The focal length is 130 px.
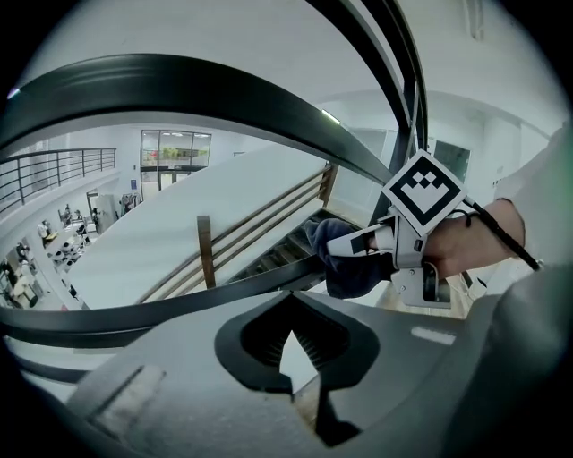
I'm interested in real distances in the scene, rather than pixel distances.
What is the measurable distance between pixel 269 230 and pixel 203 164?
660.9cm

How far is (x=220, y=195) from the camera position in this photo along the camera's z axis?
4.632 ft

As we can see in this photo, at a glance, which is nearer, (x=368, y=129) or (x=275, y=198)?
(x=275, y=198)

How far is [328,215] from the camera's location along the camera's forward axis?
7.303 feet

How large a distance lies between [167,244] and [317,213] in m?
2.22

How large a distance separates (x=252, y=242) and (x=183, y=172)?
6676 millimetres

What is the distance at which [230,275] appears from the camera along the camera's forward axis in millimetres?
1858

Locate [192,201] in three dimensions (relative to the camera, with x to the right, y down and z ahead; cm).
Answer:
(-100.9, -23.8, 125.6)

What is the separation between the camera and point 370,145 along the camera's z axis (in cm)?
321.0

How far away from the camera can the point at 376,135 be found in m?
3.00

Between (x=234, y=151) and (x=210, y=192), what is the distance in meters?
6.64

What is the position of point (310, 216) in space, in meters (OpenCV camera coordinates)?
(0.379, -0.127, 2.327)

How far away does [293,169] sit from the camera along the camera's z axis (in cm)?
182.7

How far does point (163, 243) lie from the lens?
1197 millimetres

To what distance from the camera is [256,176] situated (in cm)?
156.8

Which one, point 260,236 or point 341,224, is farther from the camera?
point 260,236

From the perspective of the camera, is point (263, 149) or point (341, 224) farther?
point (263, 149)
